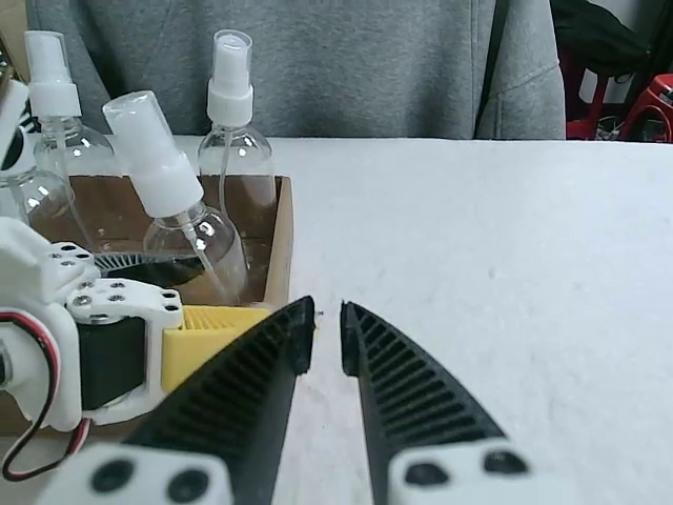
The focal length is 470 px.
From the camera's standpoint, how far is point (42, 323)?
14.7cm

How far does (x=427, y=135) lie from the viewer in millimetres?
554

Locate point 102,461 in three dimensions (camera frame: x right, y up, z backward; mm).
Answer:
(-39, -33, -75)

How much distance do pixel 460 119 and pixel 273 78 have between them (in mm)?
216

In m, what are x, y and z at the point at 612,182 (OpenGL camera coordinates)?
(0.244, 0.065, -0.442)

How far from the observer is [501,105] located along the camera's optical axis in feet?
1.789

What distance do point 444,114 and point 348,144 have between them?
0.130 m

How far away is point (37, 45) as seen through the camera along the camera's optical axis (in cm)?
27.1

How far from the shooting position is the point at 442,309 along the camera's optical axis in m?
0.306

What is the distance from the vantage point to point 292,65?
475 millimetres

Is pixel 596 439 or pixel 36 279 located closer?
pixel 36 279

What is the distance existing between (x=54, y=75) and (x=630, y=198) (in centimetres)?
44.9

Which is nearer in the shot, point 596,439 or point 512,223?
point 596,439

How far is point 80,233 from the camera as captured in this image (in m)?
0.335

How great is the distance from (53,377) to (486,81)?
52.0cm

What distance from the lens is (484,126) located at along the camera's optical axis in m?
0.569

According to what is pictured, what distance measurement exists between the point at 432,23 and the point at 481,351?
0.344 meters

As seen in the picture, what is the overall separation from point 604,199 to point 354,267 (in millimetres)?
242

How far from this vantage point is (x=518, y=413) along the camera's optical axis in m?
0.246

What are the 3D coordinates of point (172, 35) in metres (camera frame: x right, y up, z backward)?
(-0.164, 0.202, -0.442)

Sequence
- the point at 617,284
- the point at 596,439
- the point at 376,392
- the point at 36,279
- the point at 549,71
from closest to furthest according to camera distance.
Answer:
the point at 376,392 → the point at 36,279 → the point at 596,439 → the point at 617,284 → the point at 549,71

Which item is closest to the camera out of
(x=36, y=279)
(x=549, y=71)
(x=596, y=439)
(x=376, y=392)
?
(x=376, y=392)

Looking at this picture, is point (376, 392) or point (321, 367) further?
point (321, 367)
